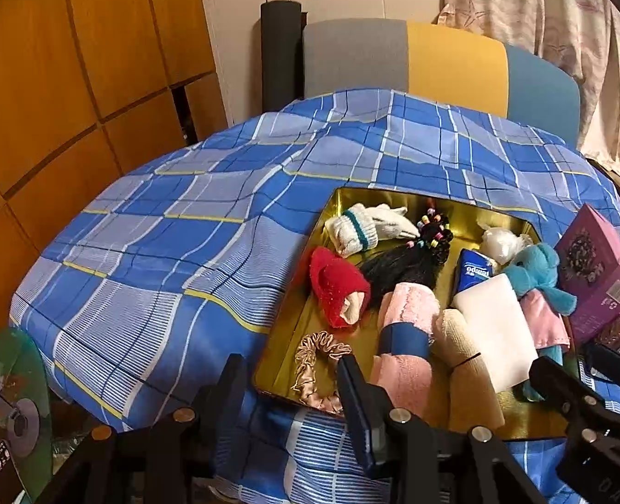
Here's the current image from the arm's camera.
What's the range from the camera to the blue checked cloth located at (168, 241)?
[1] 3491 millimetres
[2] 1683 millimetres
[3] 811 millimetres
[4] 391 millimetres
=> [4] 391 millimetres
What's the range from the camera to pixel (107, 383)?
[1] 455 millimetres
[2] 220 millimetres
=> [2] 220 millimetres
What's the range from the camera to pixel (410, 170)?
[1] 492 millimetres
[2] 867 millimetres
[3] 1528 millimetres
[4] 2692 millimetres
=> [1] 492 millimetres
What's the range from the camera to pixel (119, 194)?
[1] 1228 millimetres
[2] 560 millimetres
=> [2] 560 millimetres
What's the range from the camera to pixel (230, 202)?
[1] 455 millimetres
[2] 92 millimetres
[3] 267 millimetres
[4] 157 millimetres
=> [1] 455 millimetres
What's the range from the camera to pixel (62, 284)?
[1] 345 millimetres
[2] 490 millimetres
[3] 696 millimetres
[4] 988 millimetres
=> [1] 345 millimetres
